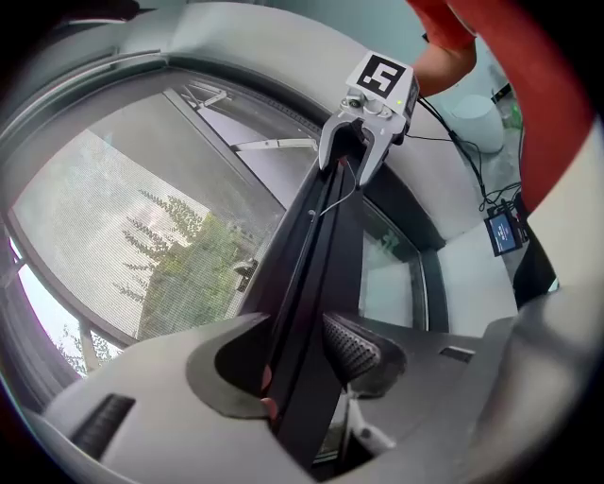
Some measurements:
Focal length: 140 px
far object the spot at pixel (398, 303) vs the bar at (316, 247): spot at pixel (398, 303)
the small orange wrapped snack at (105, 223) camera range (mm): no small orange wrapped snack visible
